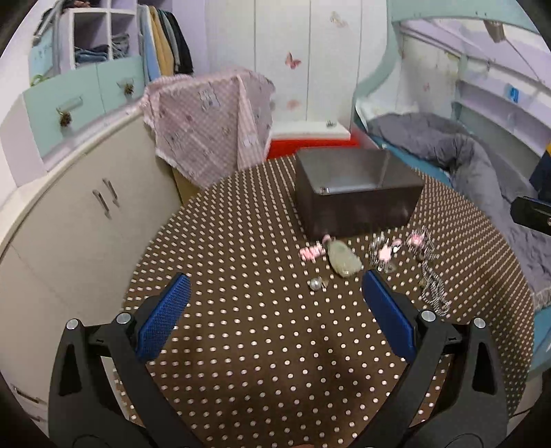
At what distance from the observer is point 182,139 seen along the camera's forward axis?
90.2 cm

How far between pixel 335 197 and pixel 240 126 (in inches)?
30.12

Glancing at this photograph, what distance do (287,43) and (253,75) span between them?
1.671 ft

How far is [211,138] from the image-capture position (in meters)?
0.901

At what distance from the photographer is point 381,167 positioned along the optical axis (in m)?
0.227

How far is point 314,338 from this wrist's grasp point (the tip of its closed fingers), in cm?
7.8

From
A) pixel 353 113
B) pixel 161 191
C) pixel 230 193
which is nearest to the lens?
pixel 230 193

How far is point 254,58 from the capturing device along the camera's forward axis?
123.3 centimetres

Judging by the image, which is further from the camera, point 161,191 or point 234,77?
point 161,191

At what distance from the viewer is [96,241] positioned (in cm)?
49.5

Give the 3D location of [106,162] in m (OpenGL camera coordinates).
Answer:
(-0.588, 0.178, -0.549)

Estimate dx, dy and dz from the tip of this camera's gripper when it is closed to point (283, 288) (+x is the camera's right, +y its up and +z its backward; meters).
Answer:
(0.006, -0.035, -0.061)

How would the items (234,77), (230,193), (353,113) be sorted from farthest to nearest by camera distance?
(353,113) → (234,77) → (230,193)

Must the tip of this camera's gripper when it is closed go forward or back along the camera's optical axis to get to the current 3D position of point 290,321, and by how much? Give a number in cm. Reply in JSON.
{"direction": "forward", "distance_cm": 3.5}

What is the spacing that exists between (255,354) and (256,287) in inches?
2.55

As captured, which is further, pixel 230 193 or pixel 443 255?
pixel 230 193

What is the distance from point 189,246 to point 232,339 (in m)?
0.121

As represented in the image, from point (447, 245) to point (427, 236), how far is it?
35 millimetres

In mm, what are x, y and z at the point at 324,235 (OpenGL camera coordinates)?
(53, -24, -228)

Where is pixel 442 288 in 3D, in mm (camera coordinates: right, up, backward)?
(181, -81, -169)

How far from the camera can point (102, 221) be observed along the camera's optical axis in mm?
528

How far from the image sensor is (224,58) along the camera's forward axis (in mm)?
1206

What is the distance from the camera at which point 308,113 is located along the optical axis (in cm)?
153.1

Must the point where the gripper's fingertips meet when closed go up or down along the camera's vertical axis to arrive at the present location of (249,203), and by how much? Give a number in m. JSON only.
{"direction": "up", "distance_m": 0.049}

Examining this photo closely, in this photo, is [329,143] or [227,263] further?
[329,143]

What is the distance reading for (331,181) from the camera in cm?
20.2

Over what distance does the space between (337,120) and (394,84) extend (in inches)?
24.53
